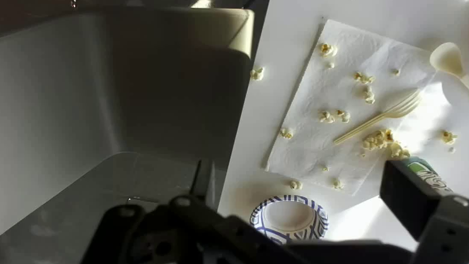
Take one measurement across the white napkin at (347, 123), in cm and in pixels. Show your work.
Physical size ≈ 27.7 cm
Opposite edges: (321, 186), (384, 37)
Apparent size = √((384 - 321)² + (186 - 37)²) = 162 px
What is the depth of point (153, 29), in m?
0.752
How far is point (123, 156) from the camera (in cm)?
158.1
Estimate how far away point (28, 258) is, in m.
2.180
